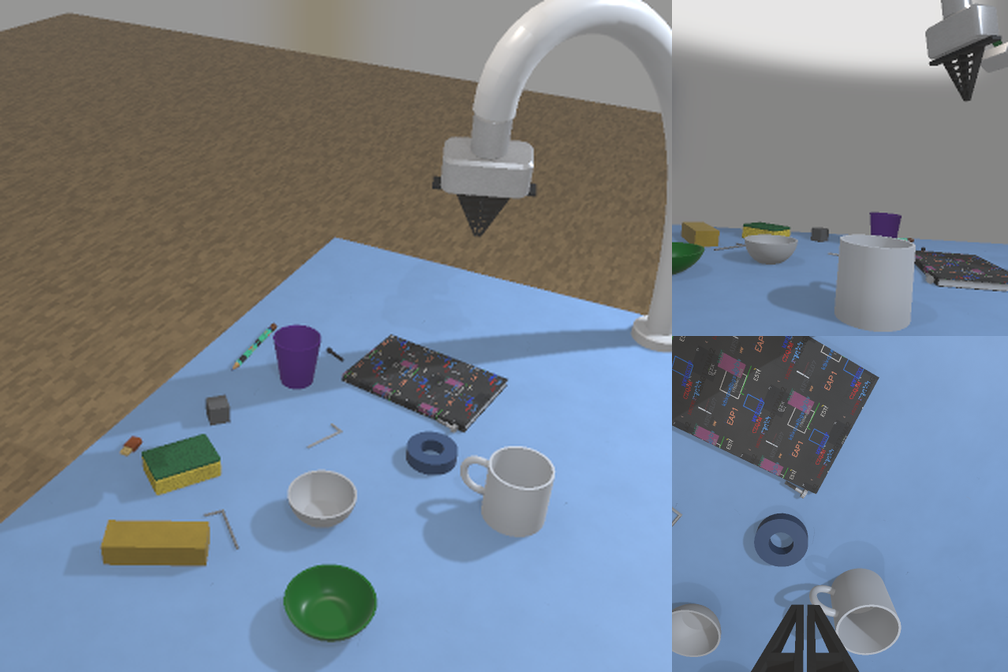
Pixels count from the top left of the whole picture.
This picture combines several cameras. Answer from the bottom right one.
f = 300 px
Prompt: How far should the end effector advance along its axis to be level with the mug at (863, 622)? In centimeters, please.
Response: 19.9

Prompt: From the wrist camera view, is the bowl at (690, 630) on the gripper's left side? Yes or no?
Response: Yes.

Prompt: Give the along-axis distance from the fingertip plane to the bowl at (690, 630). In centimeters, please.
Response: 20.6

